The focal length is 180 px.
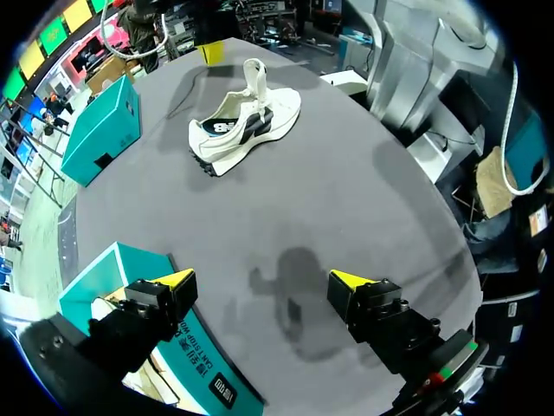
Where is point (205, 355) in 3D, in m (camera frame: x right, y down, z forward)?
(-0.102, 0.232, 0.202)

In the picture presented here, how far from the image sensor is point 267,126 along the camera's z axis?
352mm

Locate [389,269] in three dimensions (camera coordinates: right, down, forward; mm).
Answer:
(225, 119, 281)

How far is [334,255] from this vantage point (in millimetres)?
301

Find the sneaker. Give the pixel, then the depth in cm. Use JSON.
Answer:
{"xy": [247, 121], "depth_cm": 30.9}

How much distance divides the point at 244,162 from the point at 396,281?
15.58 inches

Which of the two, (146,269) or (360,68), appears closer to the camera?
(146,269)

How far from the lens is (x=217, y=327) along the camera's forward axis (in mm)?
264

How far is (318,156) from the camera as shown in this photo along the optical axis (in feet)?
1.22

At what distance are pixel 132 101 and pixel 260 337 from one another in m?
0.81

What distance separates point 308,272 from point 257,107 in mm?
312

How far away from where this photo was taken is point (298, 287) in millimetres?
286

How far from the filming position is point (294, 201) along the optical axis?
340 millimetres

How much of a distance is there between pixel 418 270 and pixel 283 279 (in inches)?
11.30

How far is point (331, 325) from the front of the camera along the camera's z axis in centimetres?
25.7

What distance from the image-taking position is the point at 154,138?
1.408 ft

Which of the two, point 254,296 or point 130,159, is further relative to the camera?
point 130,159

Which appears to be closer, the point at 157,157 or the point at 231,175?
the point at 231,175
